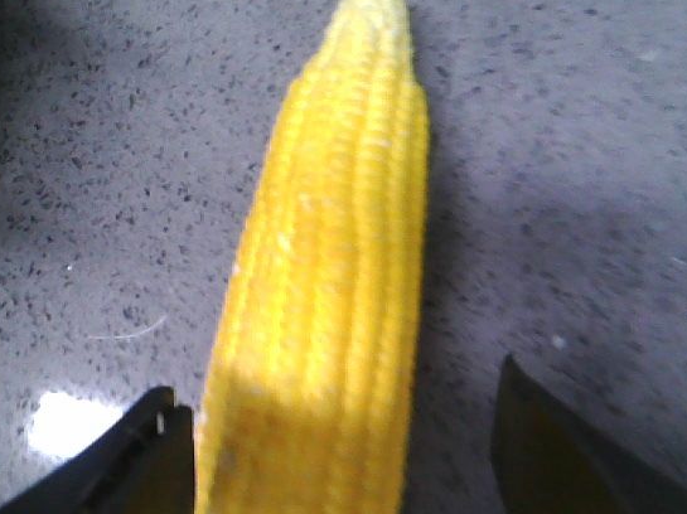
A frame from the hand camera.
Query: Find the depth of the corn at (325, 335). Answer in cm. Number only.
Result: 13.5
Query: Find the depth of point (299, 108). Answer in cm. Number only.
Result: 15.5
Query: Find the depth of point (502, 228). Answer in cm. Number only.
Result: 18.3
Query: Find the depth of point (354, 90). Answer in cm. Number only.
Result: 15.3
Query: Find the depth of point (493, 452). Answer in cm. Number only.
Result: 11.8
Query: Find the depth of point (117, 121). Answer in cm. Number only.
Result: 19.6
